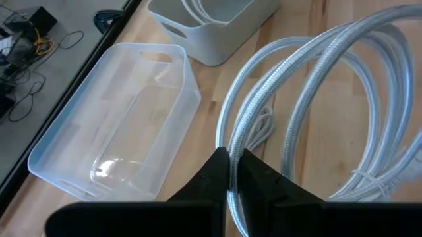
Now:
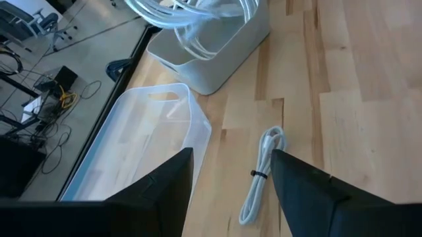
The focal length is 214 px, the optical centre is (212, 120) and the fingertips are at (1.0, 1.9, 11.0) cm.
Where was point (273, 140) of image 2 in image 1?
[262, 119]
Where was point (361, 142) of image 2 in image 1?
[343, 133]
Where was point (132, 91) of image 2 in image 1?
[122, 45]
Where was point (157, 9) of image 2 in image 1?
out of view
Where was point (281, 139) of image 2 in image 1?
[269, 119]
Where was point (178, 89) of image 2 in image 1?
[173, 51]
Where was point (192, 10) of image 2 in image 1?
out of view
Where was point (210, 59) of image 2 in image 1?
[223, 27]
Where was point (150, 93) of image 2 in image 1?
[142, 50]
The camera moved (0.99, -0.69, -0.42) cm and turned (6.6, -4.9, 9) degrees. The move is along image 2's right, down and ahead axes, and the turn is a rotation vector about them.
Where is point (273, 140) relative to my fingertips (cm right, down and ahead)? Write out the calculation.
Match in image 1: (262, 119)
Lens distortion: small
Corrected for the turn = (262, 119) rotated by (-6.6, 4.9, -9) degrees = (283, 134)
Shift in x = 283 - 273 = 10 px
Pixels from centre = 283 - 212 = 71 px
Depth = (focal length * move right - pixels from centre * move ahead) / shift = (214 * 0.99 - 71 * (-0.42)) / 10 = (211.86 - (-29.82)) / 10 = 241.68 / 10 = 24.2 cm
Right of the camera = (x - centre x) * depth / focal length = (273 - 212) * 24.2 / 214 = 6.9 cm
Down from the camera = (y - centre y) * depth / focal length = (140 - 120) * 24.2 / 214 = 2.3 cm
Offset = (right, down, depth) - fingertips = (6.9, 2.3, 24.2) - (1.0, 1.9, 11.0) = (5.9, 0.4, 13.2) cm
Between the fingers? no
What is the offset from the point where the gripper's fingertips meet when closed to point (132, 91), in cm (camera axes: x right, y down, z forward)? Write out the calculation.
Match in image 1: (122, 45)
Lens distortion: small
Corrected for the turn = (122, 45) rotated by (-6.6, 4.9, -9) degrees = (137, 86)
Shift in x = 137 - 132 = 5 px, too small to triangulate
Depth: about 32.7 cm
Right of the camera: about -12.4 cm
Down from the camera: about -4.6 cm
Offset = (right, down, depth) - fingertips = (-12.4, -4.6, 32.7) - (1.0, 1.9, 11.0) = (-13.4, -6.5, 21.7) cm
Between the fingers? no
